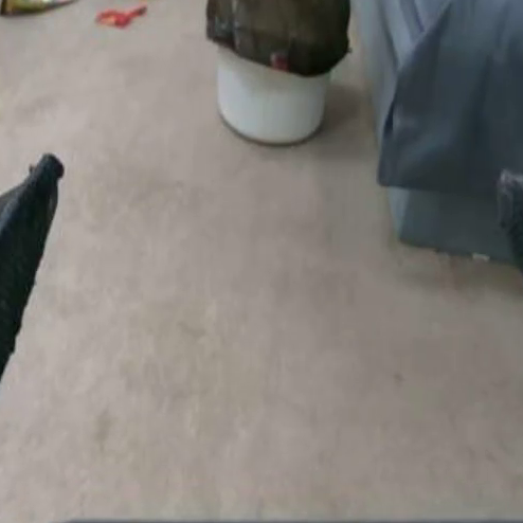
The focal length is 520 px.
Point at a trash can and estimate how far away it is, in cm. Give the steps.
Pixel: (277, 13)
Endpoints: (206, 19), (347, 34)
Size in the image = √((347 - 206)² + (34 - 19)²) = 142 px
Actual size ≈ 23.5 cm
Depth = focal length · actual size / size in the image = 520 · 23.5 / 142 = 86.1 cm
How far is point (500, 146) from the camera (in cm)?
61.4
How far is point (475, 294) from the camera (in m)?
0.689
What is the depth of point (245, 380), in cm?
57.1
